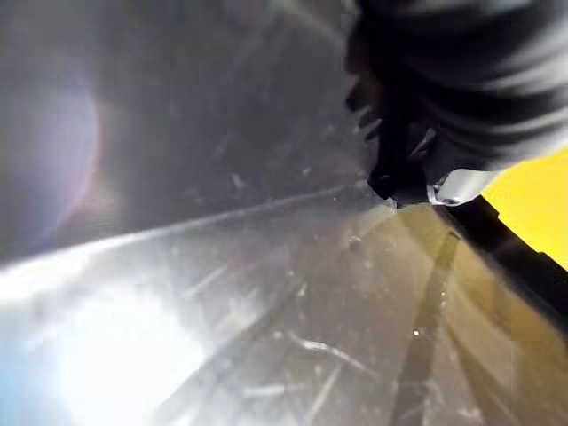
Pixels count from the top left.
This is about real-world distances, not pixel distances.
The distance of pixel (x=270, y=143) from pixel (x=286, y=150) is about 0.3 inches.
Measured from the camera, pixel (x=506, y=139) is 3.1 inches away.
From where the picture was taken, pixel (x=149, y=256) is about 2.5 inches away.
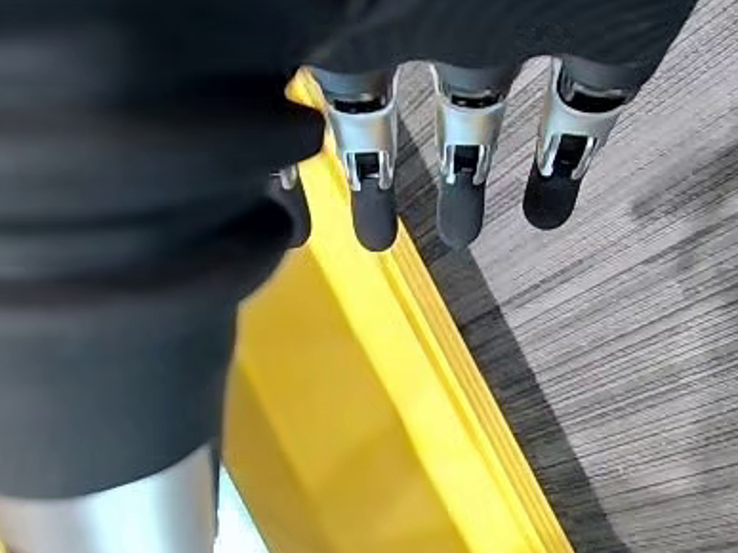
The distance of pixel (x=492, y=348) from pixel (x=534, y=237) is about 6.2 inches.
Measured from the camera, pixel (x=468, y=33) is 3.2 inches away.
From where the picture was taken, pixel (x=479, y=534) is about 22.6 inches away.
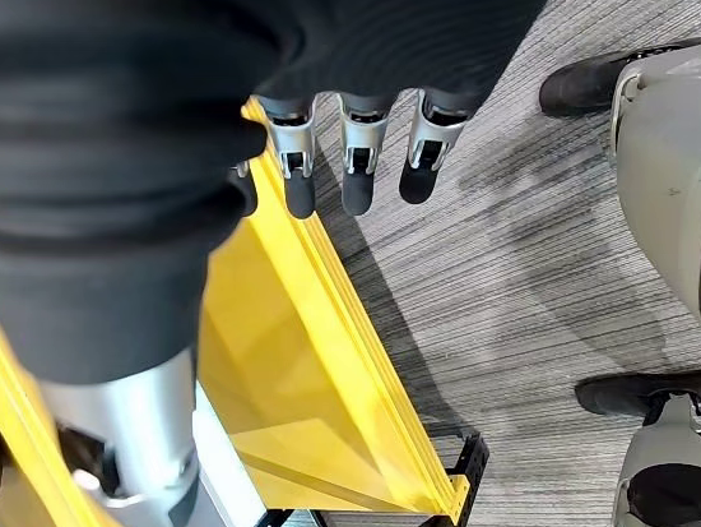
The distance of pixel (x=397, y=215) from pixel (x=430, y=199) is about 2.6 inches.
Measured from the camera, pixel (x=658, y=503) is 12.6 inches away.
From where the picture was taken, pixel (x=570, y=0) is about 20.3 inches away.
